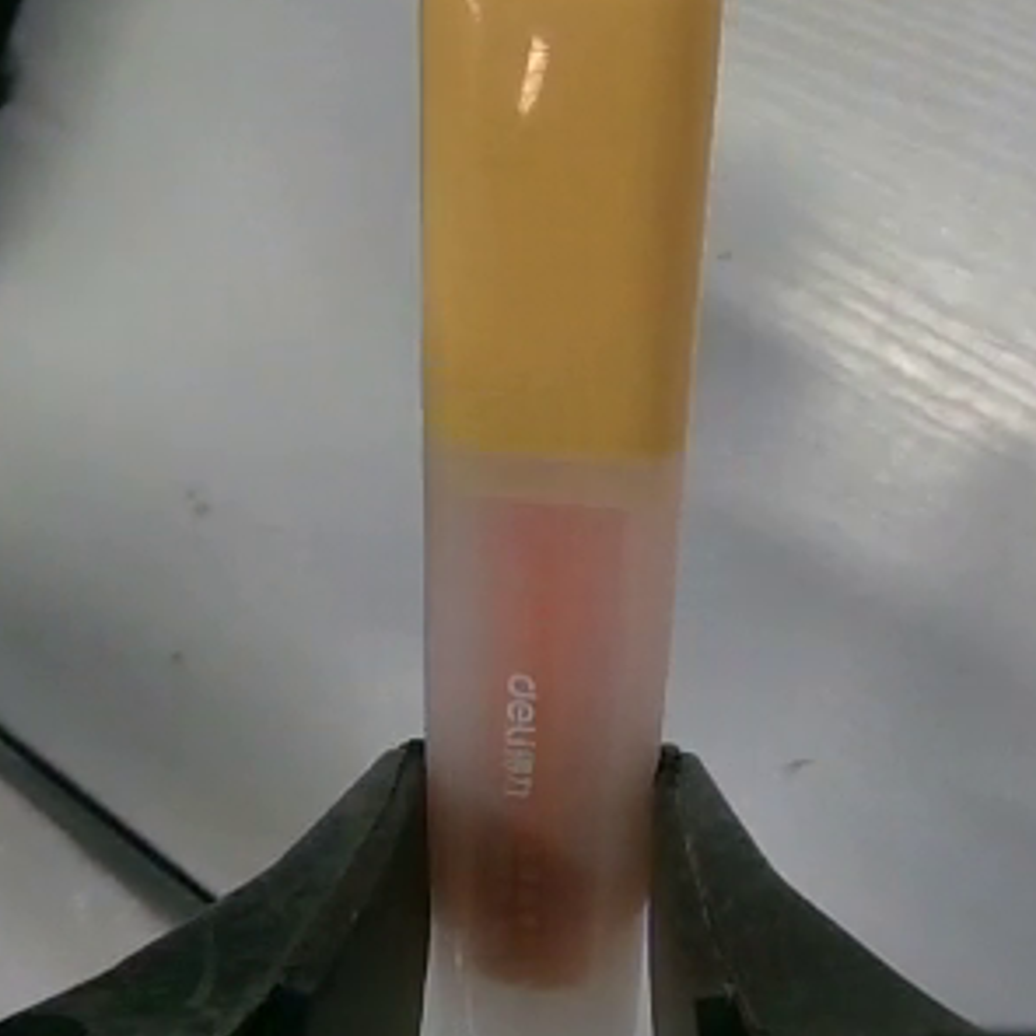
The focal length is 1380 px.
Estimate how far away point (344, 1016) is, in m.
0.091
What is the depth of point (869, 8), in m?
0.278
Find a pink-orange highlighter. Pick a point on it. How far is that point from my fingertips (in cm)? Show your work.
Where the fingertips would meet: pixel (540, 786), depth ≈ 14.9 cm
Pink-orange highlighter: pixel (568, 26), depth ≈ 10.2 cm
Ahead = object depth - fingertip depth = 10.2 - 14.9 = -4.7 cm
Right of the fingertips ≈ 0.4 cm
Down from the fingertips ≈ -6.3 cm
Straight-line distance = √(ahead² + right² + down²) = √((-4.7)² + 0.4² + (-6.3)²) = 7.9 cm
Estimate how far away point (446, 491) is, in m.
0.121
